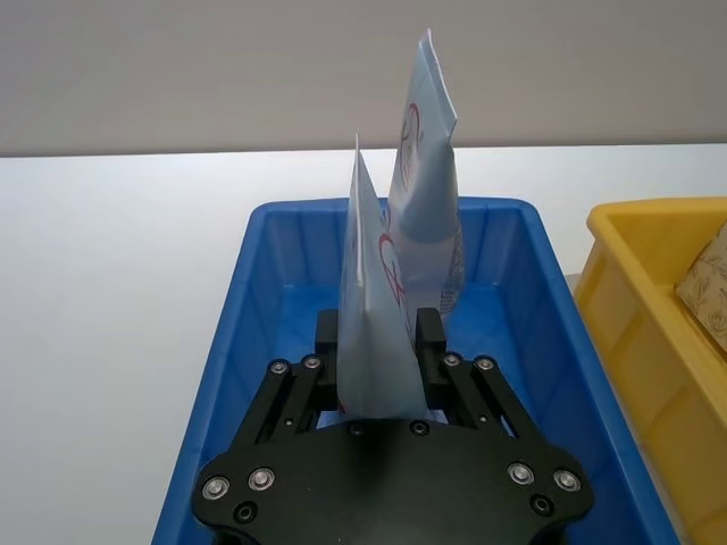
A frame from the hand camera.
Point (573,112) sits 17.2 in from the camera.
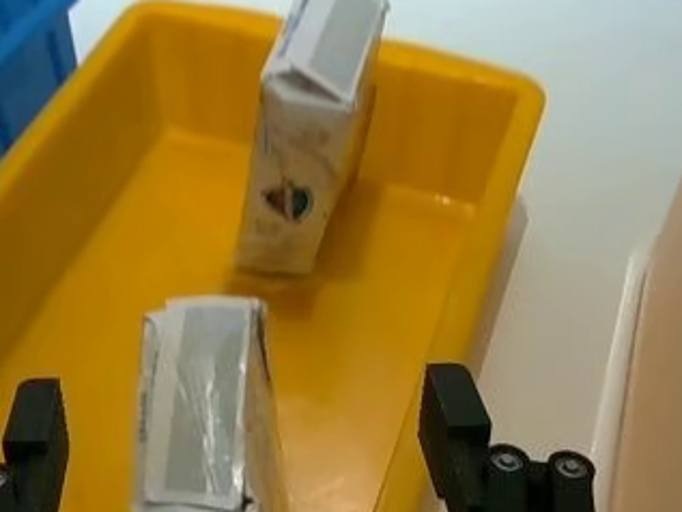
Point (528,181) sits 15.9 in from the camera.
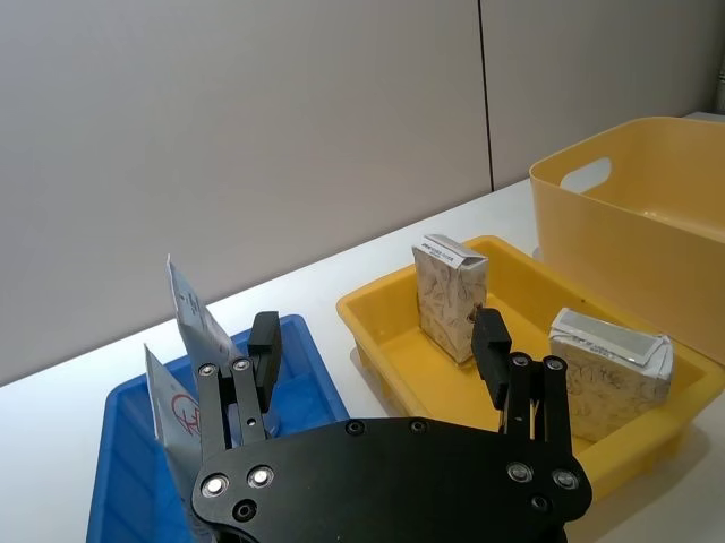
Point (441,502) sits 4.2 in from the camera.
